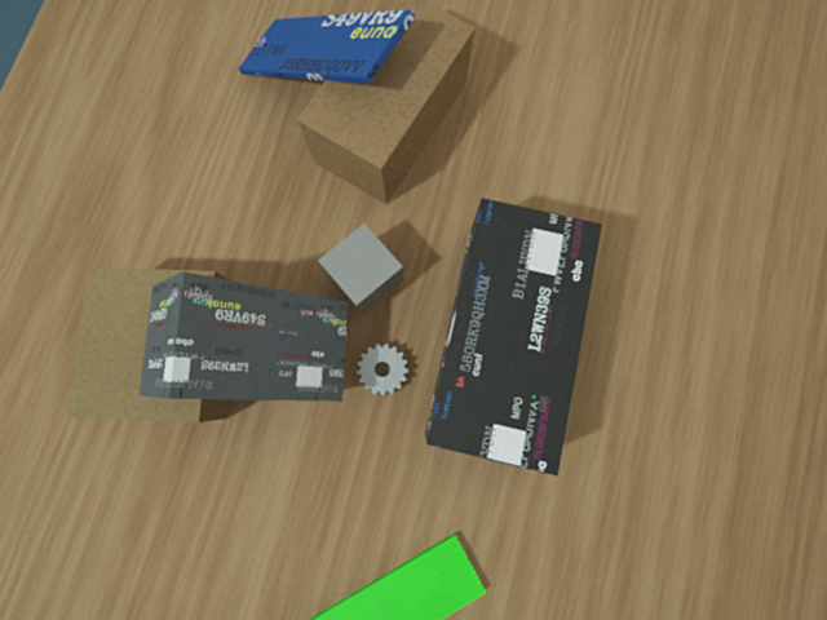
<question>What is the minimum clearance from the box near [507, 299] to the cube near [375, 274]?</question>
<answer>3.5 cm</answer>
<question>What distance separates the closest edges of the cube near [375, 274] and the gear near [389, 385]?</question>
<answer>2.2 cm</answer>
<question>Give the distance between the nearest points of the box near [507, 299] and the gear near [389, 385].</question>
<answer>1.8 cm</answer>
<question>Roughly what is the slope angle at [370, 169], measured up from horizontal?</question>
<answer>89 degrees</answer>
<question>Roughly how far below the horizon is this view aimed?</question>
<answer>80 degrees</answer>
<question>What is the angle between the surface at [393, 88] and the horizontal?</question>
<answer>0 degrees</answer>
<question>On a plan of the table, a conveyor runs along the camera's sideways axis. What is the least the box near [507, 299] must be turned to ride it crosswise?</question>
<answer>14 degrees</answer>
